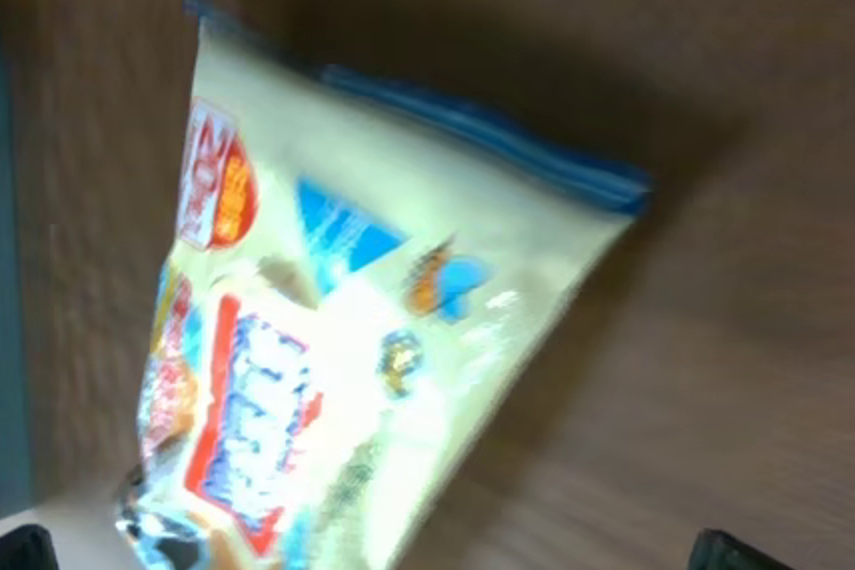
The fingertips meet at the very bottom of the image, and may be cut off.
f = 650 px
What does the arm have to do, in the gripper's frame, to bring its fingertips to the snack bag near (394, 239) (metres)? It's 0.01 metres right, 0.03 metres up and 0.08 metres forward.
